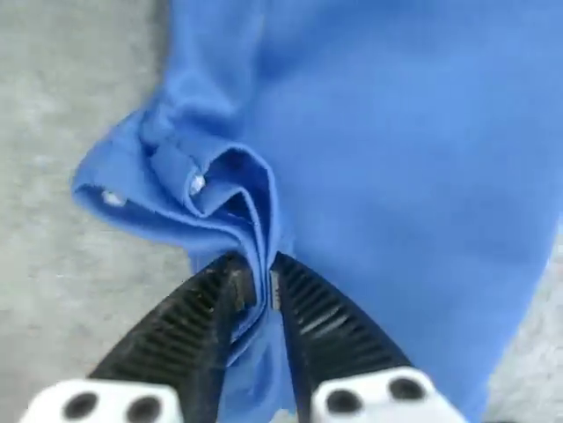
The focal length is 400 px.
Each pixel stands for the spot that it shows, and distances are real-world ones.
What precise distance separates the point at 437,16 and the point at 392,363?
0.334 feet

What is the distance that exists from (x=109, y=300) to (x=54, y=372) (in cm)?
5.1

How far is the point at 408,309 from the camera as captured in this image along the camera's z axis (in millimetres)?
161

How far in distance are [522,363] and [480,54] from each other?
0.158 meters

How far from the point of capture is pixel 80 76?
5.00 inches

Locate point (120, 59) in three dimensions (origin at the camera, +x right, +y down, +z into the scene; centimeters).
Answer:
(-4.9, -4.6, 12.6)

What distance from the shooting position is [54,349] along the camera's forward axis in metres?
0.176

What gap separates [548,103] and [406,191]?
53mm

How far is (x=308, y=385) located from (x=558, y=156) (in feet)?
0.389

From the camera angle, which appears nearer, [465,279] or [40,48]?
[40,48]

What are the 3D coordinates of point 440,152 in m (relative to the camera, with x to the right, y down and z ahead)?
(0.057, -0.019, 0.141)

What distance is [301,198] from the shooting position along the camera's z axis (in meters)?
0.147

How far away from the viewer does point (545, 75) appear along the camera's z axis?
129 mm

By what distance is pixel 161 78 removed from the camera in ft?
0.418

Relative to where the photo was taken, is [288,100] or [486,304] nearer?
[288,100]

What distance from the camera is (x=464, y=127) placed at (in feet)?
0.450

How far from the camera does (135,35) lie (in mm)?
123

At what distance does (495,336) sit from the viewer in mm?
163

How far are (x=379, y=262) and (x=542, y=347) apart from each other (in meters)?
0.111

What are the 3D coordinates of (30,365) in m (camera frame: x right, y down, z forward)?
(-0.111, 0.071, 0.179)

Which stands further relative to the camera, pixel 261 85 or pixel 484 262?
pixel 484 262
